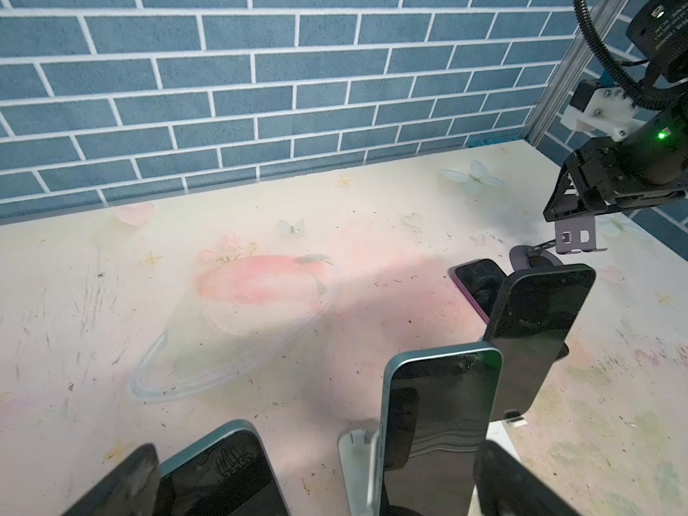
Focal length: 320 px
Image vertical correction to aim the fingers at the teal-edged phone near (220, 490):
Down
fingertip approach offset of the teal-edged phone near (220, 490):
2.7 cm
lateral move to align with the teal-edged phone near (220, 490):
Left 4.1 cm
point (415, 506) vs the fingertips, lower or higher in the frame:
Lower
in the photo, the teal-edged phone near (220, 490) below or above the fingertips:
Below
